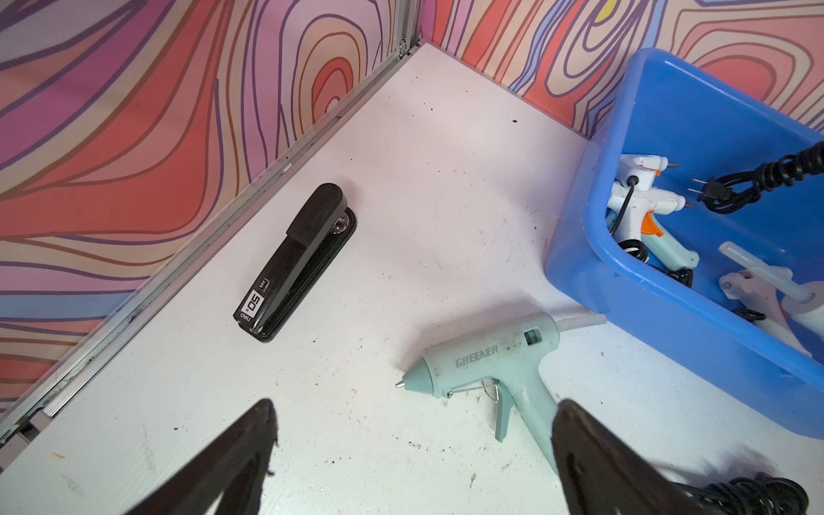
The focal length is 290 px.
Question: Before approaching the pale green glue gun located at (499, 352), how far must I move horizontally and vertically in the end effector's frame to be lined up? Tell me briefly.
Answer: The gripper should go 8.0 cm right and 11.0 cm down.

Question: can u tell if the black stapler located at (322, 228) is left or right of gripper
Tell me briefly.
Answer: Left, that's it.

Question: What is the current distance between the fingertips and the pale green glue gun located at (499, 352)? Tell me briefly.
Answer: Approximately 19.3 cm.

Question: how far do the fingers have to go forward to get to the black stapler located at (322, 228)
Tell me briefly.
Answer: About 18.7 cm, forward only.

